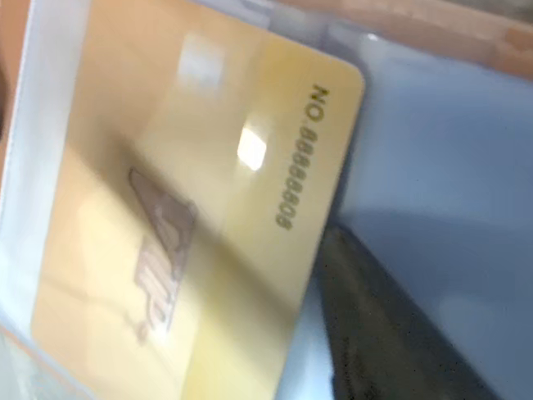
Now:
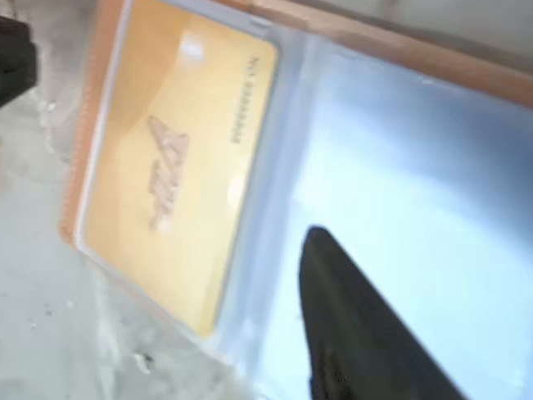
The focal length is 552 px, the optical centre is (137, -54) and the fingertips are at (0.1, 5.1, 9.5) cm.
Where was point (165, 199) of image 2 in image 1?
[161, 298]
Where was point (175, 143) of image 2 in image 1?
[175, 214]
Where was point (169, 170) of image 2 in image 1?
[165, 256]
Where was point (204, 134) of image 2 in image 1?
[223, 207]
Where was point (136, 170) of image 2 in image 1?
[113, 244]
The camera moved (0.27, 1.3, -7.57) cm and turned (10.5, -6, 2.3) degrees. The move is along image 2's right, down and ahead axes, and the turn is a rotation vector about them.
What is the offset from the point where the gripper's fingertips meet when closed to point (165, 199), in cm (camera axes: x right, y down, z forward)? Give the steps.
Match in image 1: (161, 298)
Lens distortion: small
Corrected for the turn = (161, 298) rotated by (-10.5, 6, -2.3) degrees = (247, 464)
Disparity in y = 464 - 199 = 265 px
Pixels from centre = 464 - (-54) = 518 px
Depth = (focal length * move down - pixels from centre * move ahead) / disparity = (552 * 1.3 - 518 * (-7.57)) / 265 = (717.6 - (-3921.26)) / 265 = 4638.86 / 265 = 17.5 cm
Right of the camera: about 0.9 cm
Down from the camera: about 7.5 cm
From the fingertips = (right, down, depth) - fingertips = (0.9, 7.5, 17.5) - (0.1, 5.1, 9.5) = (0.8, 2.4, 8.0) cm
Would the fingertips close on that exact spot? no
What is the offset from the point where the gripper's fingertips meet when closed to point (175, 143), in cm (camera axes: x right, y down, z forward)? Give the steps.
Match in image 1: (175, 214)
Lens distortion: small
Corrected for the turn = (175, 214) rotated by (-10.5, 6, -2.3) degrees = (256, 355)
Disparity in y = 355 - 143 = 212 px
Pixels from centre = 355 - (-54) = 409 px
Depth = (focal length * move down - pixels from centre * move ahead) / disparity = (552 * 1.3 - 409 * (-7.57)) / 212 = (717.6 - (-3096.13)) / 212 = 3813.73 / 212 = 18.0 cm
Right of the camera: about 1.2 cm
Down from the camera: about 6.0 cm
From the fingertips = (right, down, depth) - fingertips = (1.2, 6.0, 18.0) - (0.1, 5.1, 9.5) = (1.1, 0.9, 8.5) cm
Would the fingertips close on that exact spot? no
